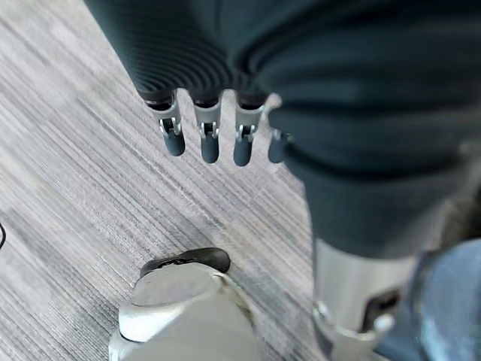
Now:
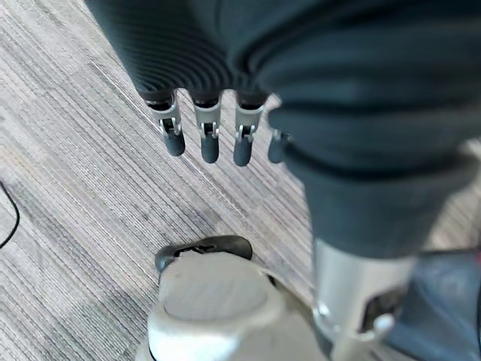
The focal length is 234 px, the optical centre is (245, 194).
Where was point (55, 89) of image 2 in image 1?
[44, 123]
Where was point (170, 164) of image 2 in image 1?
[153, 185]
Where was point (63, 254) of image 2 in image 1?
[55, 273]
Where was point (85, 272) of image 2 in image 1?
[75, 289]
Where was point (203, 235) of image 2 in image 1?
[184, 249]
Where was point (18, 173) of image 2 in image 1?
[11, 201]
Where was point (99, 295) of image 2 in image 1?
[89, 309]
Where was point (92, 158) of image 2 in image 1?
[80, 184]
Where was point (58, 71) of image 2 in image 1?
[46, 107]
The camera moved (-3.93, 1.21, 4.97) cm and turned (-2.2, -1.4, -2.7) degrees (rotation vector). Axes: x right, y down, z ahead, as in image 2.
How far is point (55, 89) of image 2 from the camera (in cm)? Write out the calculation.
Same point in image 1: (44, 123)
Lens distortion: small
With the camera's turn undone = (44, 123) rotated by (2.2, 1.4, 2.7) degrees = (55, 105)
Disparity in y = 105 - 89 = 16 px
Pixels from centre = 105 - 194 = -89 px
Depth = (focal length · move down - pixels from centre · move ahead) / disparity = (234 · 1.21 - (-89) · 4.97) / 16 = (283.14 - (-442.33)) / 16 = 725.47 / 16 = 45.3 cm
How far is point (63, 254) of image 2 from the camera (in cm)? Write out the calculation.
Same point in image 1: (55, 273)
Lens distortion: small
With the camera's turn undone = (55, 273) rotated by (2.2, 1.4, 2.7) degrees = (63, 253)
Disparity in y = 253 - 254 = -1 px, too small to triangulate
Depth by eye ≈ 41.7 cm
